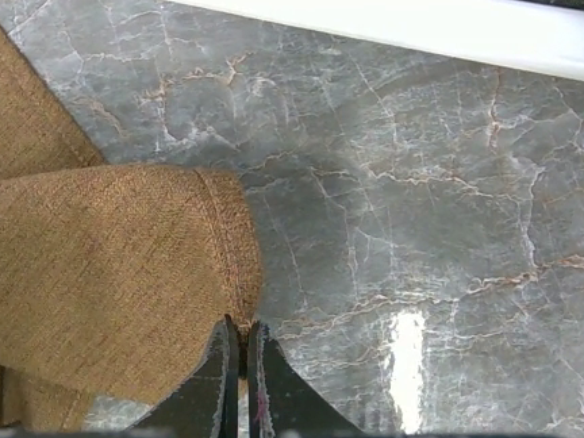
- Distance between the spot at (361, 326) and the spot at (492, 254) please
(in inches) Leave out the unit.
= 2.4
- Distance between the spot at (31, 262) and the spot at (422, 143) please
(in inches) Leave out the unit.
= 6.6
- Distance between the spot at (518, 269) and the spot at (287, 199) please
(in inches) Leave out the unit.
= 3.8
- i need the depth for the spot at (492, 254)
(in inches) Leave out the unit.
= 8.6
- How far is the spot at (422, 143) from where the picture was taken, in inches? Leave out the unit.
= 8.7
- depth of the spot at (518, 269)
(in inches) Leave out the unit.
= 8.5
- distance from camera to the spot at (287, 199), in inches? Leave out the unit.
= 8.9
